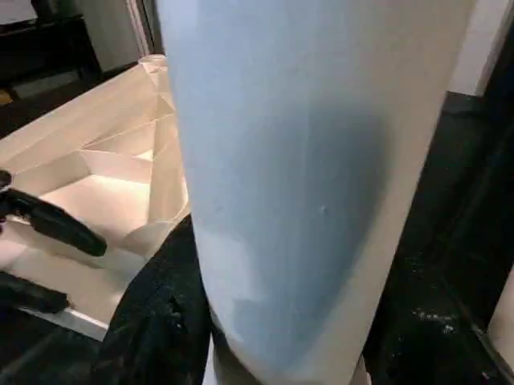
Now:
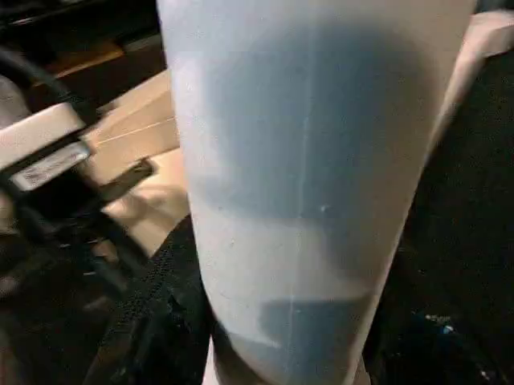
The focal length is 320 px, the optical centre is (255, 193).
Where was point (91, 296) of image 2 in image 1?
out of view
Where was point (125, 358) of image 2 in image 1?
on the gripper
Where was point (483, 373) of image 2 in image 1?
on the gripper
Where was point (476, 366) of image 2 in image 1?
on the gripper
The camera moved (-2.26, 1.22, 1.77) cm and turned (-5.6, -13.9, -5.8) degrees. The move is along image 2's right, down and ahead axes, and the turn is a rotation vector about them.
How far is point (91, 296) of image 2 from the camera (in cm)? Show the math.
In image 1: out of view, so can't triangulate
Depth ≈ 21.7 cm
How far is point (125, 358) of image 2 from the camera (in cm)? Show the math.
In image 1: it moves with the camera, so can't triangulate
Depth ≈ 5.3 cm
